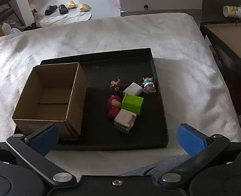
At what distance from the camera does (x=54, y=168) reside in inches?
2.50

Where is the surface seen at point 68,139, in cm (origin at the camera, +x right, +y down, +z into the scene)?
(-11.7, 9.7, 33.1)

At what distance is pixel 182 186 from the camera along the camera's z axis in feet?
0.18

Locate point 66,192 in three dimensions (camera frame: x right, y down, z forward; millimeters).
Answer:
(-21, 39, 51)

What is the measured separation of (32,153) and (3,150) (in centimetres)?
2.3

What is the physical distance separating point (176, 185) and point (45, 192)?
0.05 metres

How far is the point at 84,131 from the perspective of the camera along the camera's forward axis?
0.35 meters

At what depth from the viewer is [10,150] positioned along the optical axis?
7.2cm

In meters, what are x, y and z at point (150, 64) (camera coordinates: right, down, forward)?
(0.090, -0.096, 0.442)

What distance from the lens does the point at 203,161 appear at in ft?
0.22

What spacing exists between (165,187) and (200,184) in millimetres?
15

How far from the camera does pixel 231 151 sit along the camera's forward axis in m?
0.07

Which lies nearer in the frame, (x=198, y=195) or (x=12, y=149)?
(x=198, y=195)

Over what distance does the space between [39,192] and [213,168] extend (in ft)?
0.26

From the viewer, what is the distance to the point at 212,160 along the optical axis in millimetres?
68

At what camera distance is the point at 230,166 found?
0.189ft

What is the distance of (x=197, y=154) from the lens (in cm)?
7.4

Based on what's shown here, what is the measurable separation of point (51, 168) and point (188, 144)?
0.325 ft

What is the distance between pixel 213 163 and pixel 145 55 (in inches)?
16.86

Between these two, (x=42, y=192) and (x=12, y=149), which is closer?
(x=42, y=192)
